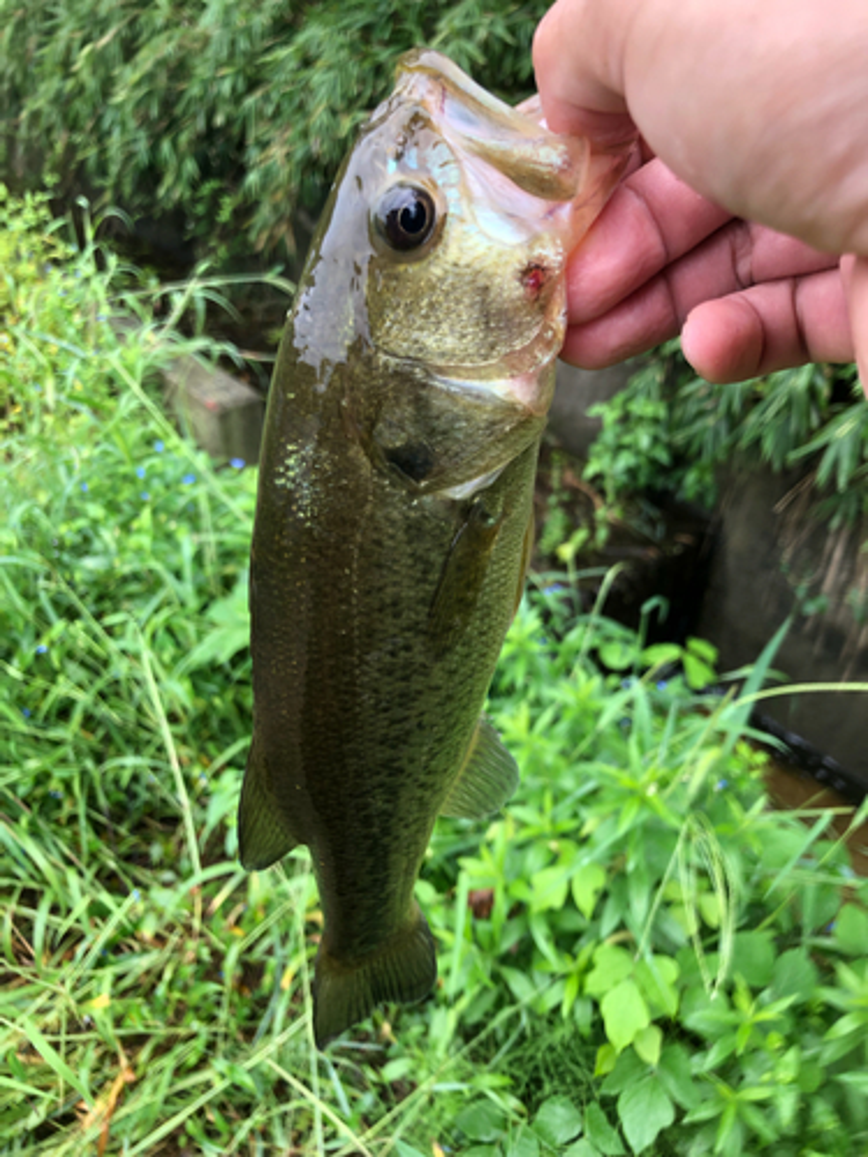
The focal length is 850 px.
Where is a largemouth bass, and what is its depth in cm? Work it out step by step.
Location: (406, 510)
Edge pixels: (322, 1044), (461, 72)
Apparent span = sqrt((461 - 322)**2 + (1044 - 72)**2) = 982 px
Real span ~ 26.0 cm
Depth = focal length * real span / apparent span = 850 * 26.0 / 982 = 22.5 cm
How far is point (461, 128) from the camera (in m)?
0.209
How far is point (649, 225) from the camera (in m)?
0.274
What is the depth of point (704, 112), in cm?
17.9
